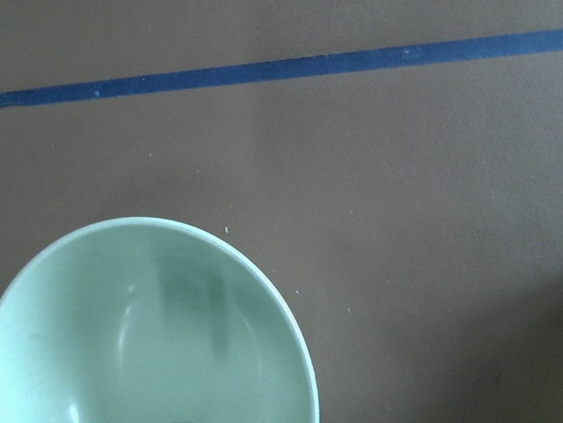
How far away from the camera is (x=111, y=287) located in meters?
0.18

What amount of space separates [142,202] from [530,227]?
18.7 centimetres

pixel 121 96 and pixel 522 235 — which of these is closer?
pixel 522 235

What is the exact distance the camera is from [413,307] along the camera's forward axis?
18.6 centimetres

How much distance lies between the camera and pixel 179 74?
216 mm

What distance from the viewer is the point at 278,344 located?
190mm

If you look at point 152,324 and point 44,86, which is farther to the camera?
point 44,86

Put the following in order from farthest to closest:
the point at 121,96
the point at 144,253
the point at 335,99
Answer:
the point at 121,96, the point at 335,99, the point at 144,253

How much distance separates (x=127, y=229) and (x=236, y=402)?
9.5 cm

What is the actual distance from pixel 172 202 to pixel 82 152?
0.06 m

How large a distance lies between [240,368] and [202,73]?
0.15 m

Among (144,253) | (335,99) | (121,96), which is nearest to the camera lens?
(144,253)

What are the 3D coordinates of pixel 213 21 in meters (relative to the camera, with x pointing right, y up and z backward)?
(-0.037, 0.100, -0.215)

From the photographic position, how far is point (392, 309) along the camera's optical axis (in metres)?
0.19

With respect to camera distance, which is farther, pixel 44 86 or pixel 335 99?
pixel 44 86

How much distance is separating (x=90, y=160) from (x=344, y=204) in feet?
0.46

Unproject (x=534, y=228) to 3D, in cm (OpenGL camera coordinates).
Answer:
(11.1, -0.8, -18.0)

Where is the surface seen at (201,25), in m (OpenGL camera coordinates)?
(-0.043, 0.098, -0.216)

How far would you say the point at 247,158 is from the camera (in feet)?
0.68

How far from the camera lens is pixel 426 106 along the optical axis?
0.19 m

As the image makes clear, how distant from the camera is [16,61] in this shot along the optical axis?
0.771ft

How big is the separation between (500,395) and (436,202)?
0.09 meters

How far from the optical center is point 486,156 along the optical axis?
0.19 meters
